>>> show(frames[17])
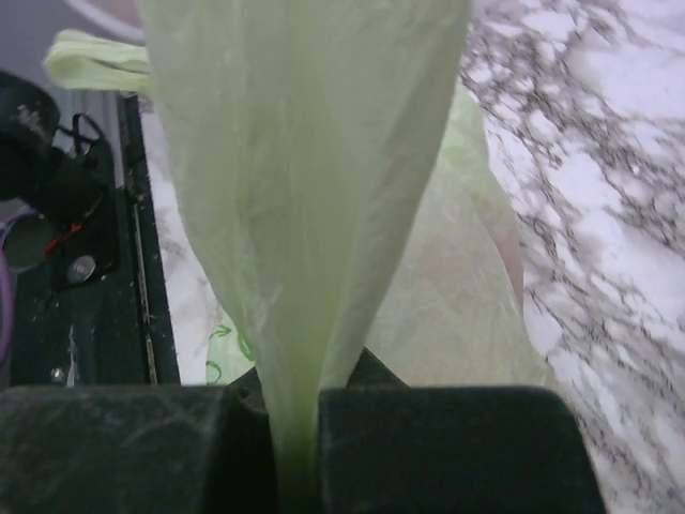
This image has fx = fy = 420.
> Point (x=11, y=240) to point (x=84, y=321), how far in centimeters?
17.1 centimetres.
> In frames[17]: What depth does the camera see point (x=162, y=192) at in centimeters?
44.0 centimetres.
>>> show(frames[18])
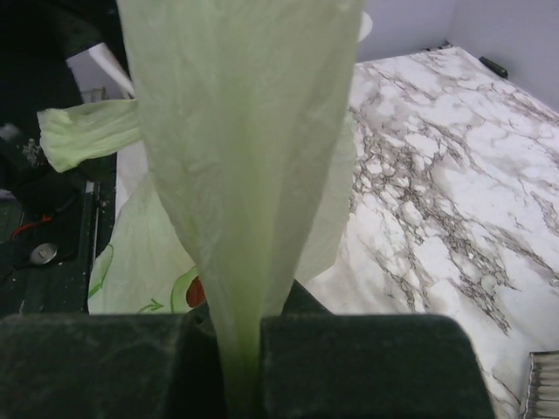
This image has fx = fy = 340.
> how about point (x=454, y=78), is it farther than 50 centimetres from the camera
Yep.
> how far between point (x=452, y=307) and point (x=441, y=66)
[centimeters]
52.3 centimetres.
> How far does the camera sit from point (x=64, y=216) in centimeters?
44.2 centimetres.
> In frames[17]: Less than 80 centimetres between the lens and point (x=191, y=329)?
Yep.
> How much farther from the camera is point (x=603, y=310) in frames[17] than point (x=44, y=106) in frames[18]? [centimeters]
9.7 centimetres.
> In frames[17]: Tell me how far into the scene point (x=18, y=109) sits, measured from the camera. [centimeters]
33.9 centimetres.
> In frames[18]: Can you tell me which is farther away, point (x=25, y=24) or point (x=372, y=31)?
Point (x=372, y=31).
